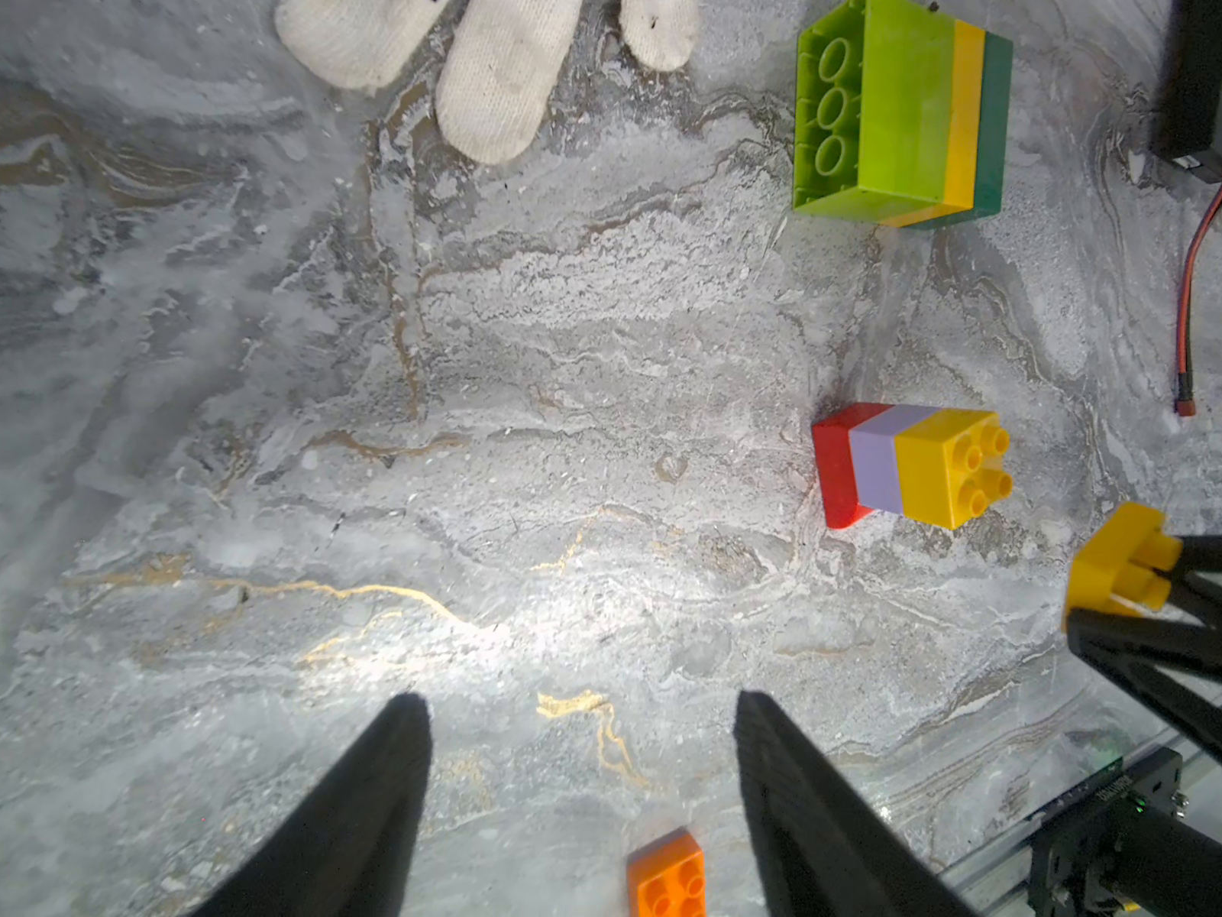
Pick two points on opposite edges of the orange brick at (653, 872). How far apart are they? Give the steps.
Physical size ≈ 3.3 cm
Edges: (626, 872), (704, 872)
Size in the image = 704 − 626 = 78 px
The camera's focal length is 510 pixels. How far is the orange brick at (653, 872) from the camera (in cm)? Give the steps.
Distance from the camera = focal length × physical size ÷ size in the image = 510 × 3.3 ÷ 78 = 21.6 cm
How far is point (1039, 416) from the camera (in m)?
0.299
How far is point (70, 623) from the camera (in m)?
0.129
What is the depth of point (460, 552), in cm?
16.8
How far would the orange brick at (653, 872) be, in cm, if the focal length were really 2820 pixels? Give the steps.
Distance from the camera = focal length × physical size ÷ size in the image = 2820 × 3.3 ÷ 78 = 119.3 cm
